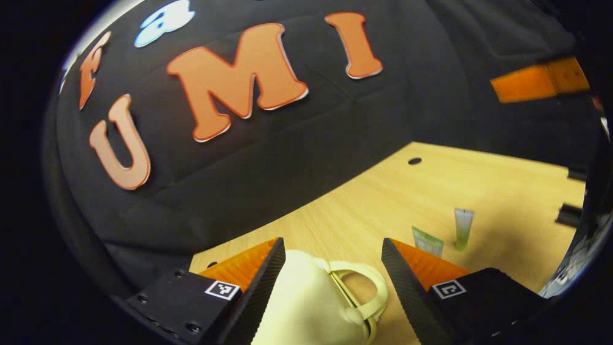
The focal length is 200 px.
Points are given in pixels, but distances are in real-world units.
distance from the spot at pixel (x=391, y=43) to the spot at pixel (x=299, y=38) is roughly 29.1 centimeters
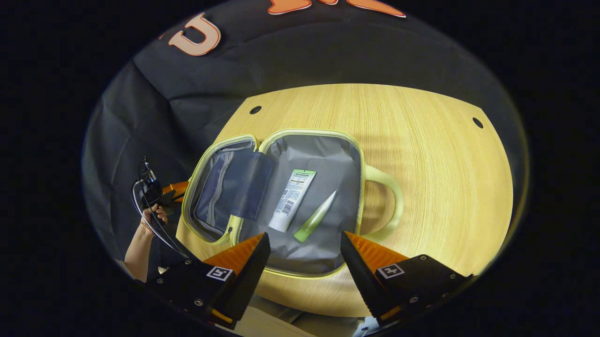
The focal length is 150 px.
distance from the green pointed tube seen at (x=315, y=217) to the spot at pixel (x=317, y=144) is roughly 17.4 centimeters
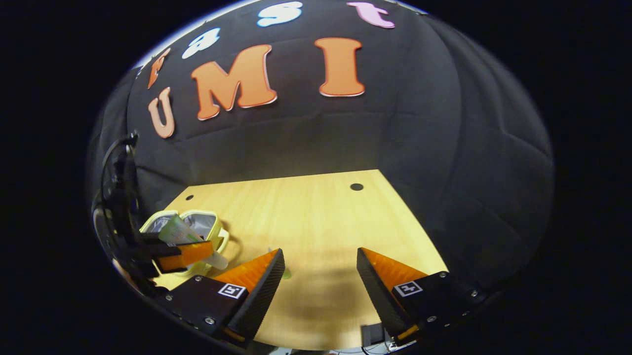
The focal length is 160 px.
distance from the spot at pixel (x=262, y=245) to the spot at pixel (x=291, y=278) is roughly 14.4 centimeters
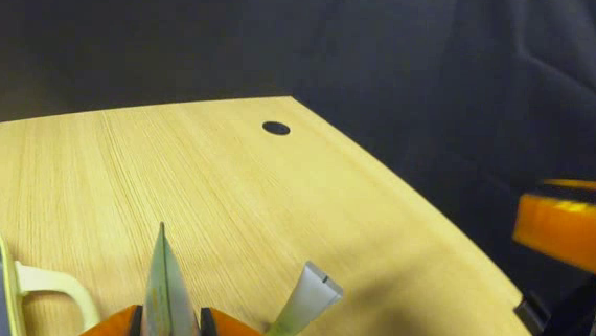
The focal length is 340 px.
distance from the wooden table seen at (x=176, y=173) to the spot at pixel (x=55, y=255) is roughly 21.8 centimeters
